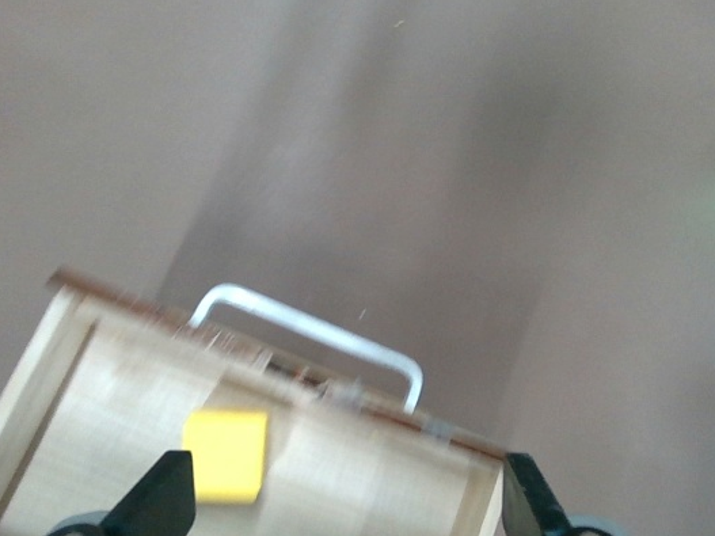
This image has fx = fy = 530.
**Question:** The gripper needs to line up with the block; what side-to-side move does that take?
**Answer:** left 3.8 inches

